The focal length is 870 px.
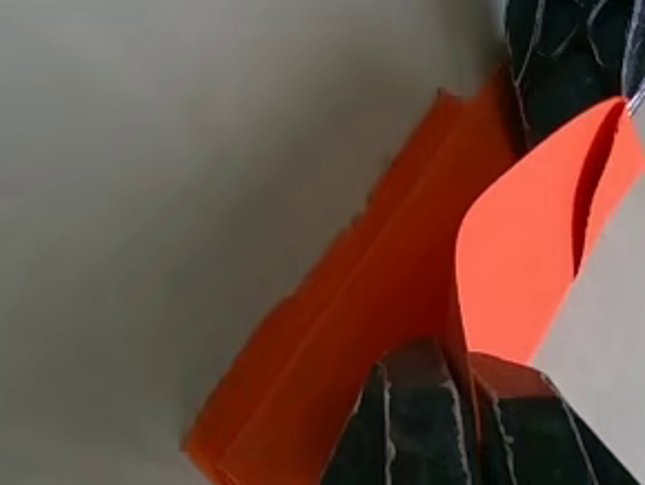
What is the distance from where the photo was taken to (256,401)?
0.099m

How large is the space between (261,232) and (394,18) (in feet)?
0.154

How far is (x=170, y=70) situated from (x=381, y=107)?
0.038 metres

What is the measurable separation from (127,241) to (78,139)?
0.45 inches

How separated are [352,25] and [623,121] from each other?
5.2 centimetres

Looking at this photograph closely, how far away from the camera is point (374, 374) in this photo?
9.3cm

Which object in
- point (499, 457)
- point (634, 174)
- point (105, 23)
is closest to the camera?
point (499, 457)

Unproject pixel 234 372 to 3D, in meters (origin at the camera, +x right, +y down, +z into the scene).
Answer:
(-0.010, 0.015, 0.098)

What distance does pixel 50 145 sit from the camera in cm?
8.7

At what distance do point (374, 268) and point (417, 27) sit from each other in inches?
1.73

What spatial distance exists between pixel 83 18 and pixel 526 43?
8.1cm

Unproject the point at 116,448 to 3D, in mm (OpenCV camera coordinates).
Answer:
(-20, 20, 87)

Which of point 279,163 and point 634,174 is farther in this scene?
point 634,174

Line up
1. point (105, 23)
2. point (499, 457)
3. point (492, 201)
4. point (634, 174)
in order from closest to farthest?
1. point (499, 457)
2. point (105, 23)
3. point (492, 201)
4. point (634, 174)

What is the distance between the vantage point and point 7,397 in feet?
0.265

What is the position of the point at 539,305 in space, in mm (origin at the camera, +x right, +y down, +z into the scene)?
(35, 10, 136)

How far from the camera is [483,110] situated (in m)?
0.145

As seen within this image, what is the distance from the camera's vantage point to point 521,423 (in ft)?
0.250

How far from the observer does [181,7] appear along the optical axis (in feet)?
0.334

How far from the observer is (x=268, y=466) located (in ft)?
0.319

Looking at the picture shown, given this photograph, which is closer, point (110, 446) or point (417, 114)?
point (110, 446)

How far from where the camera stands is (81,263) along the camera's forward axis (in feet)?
0.288

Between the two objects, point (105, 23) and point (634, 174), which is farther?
point (634, 174)
